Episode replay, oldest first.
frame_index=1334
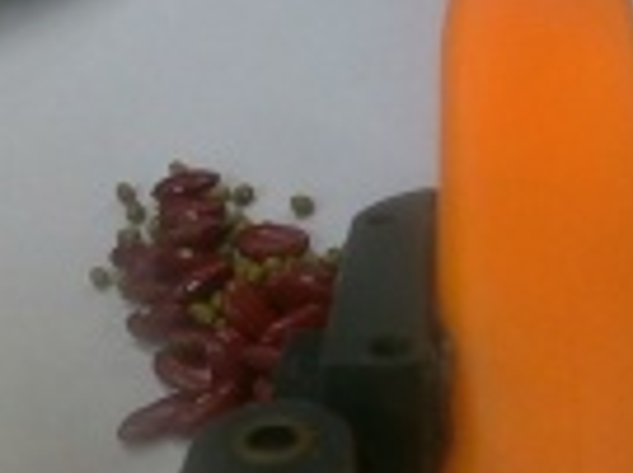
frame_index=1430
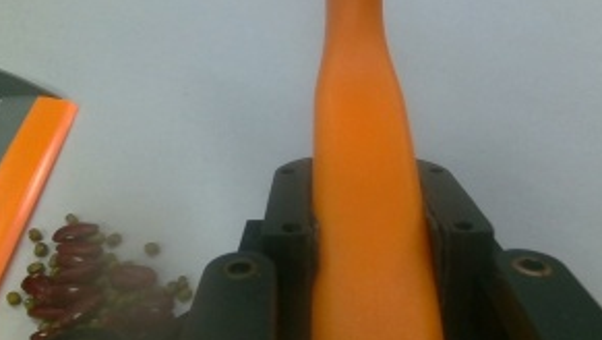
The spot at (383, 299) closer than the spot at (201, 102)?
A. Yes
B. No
A
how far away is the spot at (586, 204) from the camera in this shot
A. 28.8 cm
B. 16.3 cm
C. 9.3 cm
B
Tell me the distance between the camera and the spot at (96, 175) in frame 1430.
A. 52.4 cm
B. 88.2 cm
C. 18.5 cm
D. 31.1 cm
C
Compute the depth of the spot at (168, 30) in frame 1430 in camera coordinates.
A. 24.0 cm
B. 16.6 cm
A
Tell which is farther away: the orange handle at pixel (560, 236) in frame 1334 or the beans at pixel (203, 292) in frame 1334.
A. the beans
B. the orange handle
A
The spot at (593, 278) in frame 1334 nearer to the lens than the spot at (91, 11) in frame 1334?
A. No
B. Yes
B
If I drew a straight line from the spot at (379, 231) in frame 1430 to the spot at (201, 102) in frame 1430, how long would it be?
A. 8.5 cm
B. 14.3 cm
B
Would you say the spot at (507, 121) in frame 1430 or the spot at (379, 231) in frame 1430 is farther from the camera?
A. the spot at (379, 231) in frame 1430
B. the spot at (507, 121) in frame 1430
B
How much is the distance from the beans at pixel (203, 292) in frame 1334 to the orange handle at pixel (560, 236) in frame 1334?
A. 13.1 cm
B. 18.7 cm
A
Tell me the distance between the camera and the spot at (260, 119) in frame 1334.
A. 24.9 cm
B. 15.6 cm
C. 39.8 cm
A
